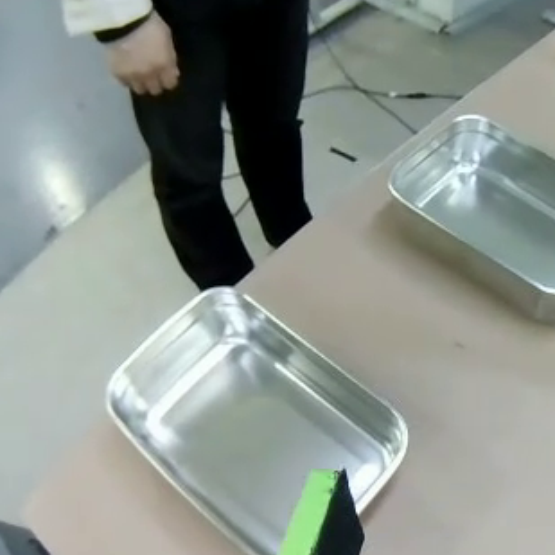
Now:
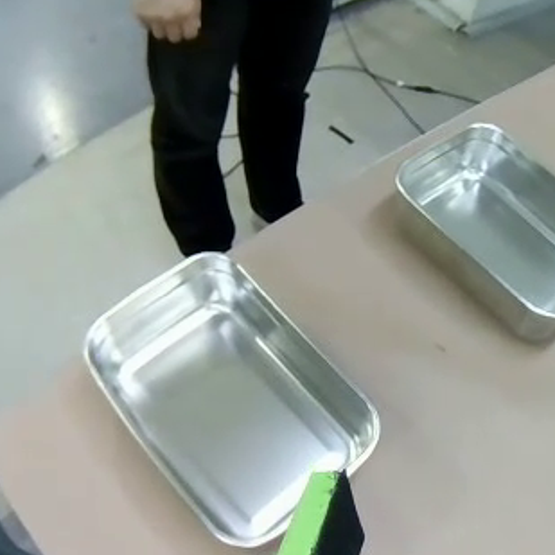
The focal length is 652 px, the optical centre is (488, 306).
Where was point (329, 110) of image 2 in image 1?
[327, 132]
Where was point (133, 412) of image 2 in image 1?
[166, 457]
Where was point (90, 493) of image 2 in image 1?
[136, 542]
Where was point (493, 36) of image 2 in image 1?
[476, 32]
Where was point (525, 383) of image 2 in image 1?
[551, 365]
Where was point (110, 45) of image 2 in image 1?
[100, 108]
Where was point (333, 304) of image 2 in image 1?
[347, 319]
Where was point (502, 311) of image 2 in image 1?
[516, 297]
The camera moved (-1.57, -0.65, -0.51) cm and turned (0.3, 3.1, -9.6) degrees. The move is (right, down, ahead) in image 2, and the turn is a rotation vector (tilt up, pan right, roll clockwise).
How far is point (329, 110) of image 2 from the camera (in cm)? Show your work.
Match in image 1: (327, 132)
Lens distortion: too large to triangulate
Estimated depth ≈ 185.5 cm
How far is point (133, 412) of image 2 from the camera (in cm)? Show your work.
Match in image 1: (166, 457)
Lens distortion: too large to triangulate
Estimated depth ≈ 40.0 cm
